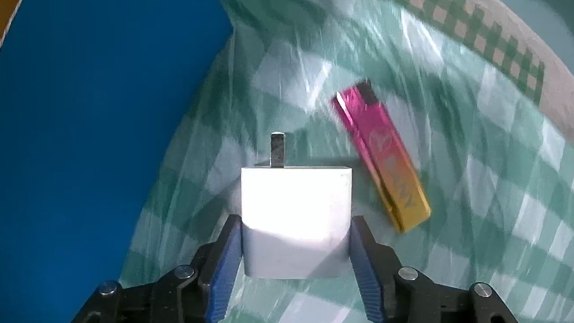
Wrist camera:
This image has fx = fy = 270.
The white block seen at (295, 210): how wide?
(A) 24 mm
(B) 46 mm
(B)
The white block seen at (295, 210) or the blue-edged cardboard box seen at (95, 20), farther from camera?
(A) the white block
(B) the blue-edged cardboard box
(A)
